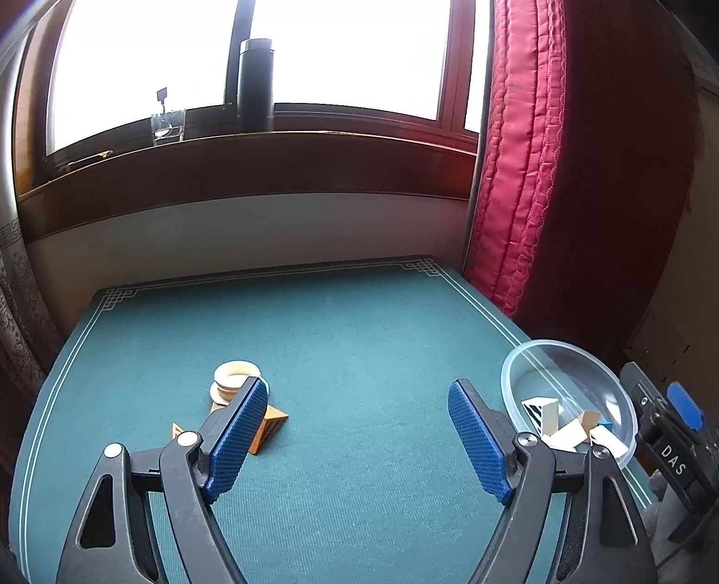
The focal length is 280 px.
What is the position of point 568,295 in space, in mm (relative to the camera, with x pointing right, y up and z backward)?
(409, -1, -445)

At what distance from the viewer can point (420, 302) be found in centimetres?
47.8

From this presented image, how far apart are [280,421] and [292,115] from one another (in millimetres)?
536

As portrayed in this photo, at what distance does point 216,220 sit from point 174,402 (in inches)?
13.09

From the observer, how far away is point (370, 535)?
166 millimetres

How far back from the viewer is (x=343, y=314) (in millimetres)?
431

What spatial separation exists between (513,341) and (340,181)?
1.338 ft

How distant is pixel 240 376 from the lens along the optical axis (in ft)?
0.897

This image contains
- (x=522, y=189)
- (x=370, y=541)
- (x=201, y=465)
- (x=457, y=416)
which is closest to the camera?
(x=201, y=465)

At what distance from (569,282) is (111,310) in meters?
0.852

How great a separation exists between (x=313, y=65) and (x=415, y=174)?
34.1 centimetres

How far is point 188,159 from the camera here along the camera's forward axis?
1.249 feet

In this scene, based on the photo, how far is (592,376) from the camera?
1.004 ft

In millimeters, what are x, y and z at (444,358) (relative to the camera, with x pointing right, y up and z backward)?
(115, -88, -363)

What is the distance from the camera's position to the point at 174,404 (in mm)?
252

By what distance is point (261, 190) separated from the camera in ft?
1.502

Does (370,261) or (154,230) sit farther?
(370,261)

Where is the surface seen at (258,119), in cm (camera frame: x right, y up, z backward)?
(-17.9, 31.1, -41.9)

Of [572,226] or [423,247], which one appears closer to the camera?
[572,226]

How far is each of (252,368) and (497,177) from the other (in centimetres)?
49.0

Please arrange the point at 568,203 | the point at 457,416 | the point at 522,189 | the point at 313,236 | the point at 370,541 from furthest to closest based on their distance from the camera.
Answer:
the point at 313,236 → the point at 522,189 → the point at 568,203 → the point at 370,541 → the point at 457,416

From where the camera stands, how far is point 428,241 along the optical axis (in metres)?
0.634
